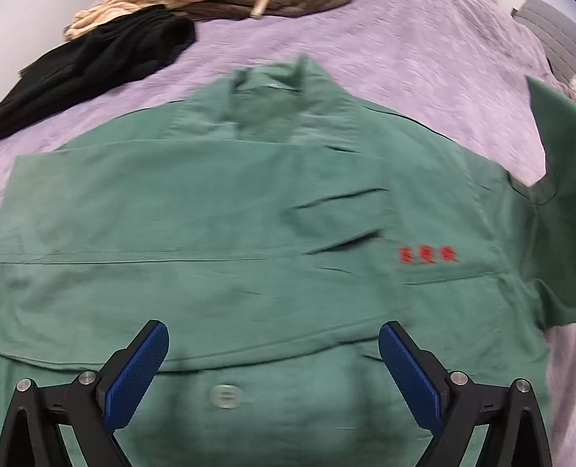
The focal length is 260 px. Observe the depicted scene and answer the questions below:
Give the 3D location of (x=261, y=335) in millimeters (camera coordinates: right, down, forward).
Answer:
(-15, 58, 142)

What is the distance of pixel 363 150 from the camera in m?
0.216

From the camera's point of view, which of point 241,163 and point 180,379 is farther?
point 241,163

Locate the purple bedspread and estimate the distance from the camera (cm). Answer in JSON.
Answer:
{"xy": [417, 54], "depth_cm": 36.7}

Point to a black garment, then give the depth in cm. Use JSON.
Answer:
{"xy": [93, 71], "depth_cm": 22.3}

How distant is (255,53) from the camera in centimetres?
31.0

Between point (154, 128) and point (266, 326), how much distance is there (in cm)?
19.7

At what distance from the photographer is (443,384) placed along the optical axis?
0.204ft

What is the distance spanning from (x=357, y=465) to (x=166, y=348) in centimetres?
13.9

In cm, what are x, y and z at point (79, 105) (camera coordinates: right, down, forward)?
(-28.5, -18.5, 24.5)

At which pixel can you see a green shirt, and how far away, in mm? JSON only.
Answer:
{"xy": [227, 230], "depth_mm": 175}

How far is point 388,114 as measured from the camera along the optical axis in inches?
9.74

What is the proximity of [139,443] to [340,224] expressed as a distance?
0.667 feet

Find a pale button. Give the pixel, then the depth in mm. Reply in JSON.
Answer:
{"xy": [224, 394], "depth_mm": 129}

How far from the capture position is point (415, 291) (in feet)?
0.539

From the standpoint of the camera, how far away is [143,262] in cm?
15.6

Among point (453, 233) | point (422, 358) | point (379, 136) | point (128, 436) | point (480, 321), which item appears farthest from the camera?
point (379, 136)

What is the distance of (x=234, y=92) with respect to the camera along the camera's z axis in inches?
9.00

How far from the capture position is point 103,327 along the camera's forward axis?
132mm

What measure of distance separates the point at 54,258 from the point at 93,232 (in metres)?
0.042

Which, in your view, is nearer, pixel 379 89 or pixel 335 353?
pixel 335 353
